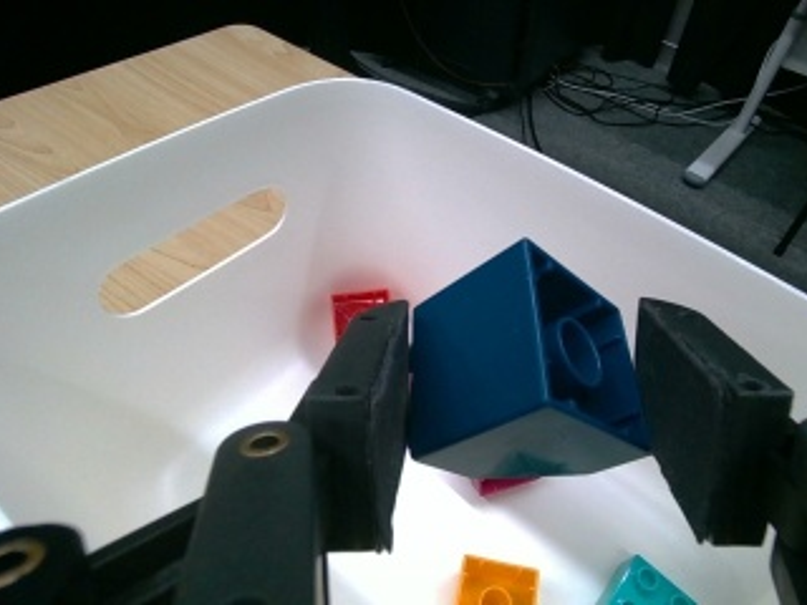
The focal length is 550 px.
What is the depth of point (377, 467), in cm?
7.2
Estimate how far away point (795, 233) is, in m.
1.443
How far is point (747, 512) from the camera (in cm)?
7.4
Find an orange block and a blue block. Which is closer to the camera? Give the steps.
Orange block: at (503, 576), depth ≈ 22.4 cm
Blue block: at (525, 409), depth ≈ 8.1 cm
Compare the depths: 8.1 < 22.4
Closer: blue block
